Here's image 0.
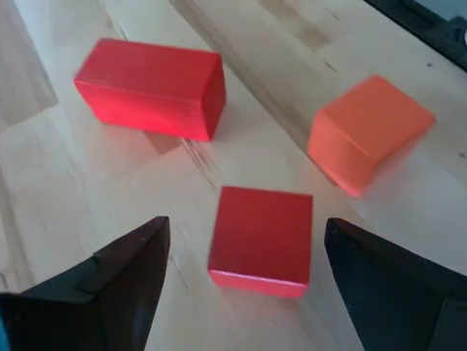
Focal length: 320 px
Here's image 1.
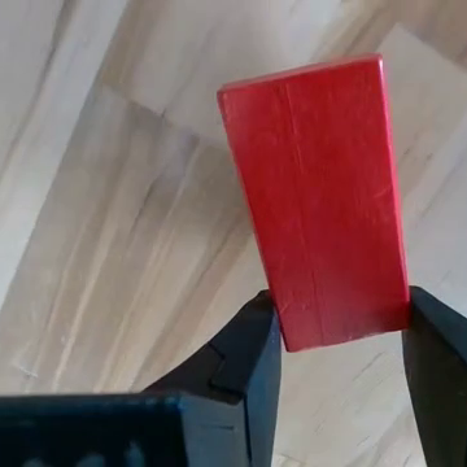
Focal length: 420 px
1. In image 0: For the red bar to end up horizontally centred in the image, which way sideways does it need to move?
right
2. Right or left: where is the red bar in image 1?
right
